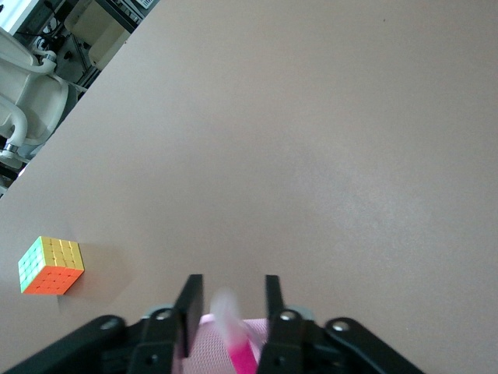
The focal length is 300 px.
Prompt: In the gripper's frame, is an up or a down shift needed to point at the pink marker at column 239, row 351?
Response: down

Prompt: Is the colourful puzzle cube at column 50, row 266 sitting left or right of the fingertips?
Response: left

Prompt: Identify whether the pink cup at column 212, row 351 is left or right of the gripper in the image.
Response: left

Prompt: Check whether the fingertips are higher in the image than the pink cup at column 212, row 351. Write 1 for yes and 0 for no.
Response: 1

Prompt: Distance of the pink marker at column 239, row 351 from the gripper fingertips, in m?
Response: 0.052 m

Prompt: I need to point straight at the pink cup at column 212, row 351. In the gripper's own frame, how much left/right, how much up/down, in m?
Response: 0.017 m left, then 0.054 m down

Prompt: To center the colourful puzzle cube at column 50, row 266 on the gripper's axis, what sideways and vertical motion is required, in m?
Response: 0.273 m left, then 0.067 m down

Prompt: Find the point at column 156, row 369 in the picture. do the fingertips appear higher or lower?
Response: higher

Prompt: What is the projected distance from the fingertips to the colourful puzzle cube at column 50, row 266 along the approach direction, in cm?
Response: 25.1 cm

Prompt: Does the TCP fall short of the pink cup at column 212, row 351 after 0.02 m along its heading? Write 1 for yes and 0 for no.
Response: 1

